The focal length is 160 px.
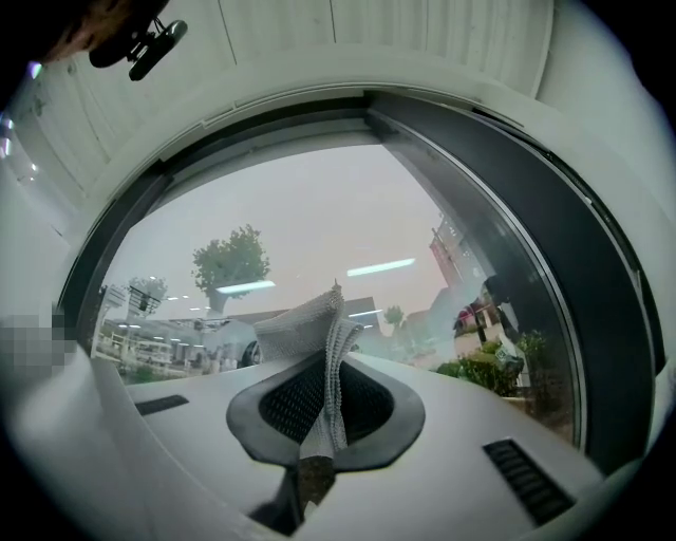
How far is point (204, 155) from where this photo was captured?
32.27 inches

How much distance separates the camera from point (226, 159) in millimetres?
885

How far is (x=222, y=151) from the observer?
0.84 m

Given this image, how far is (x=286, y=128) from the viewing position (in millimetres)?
810

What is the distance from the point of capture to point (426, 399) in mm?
63
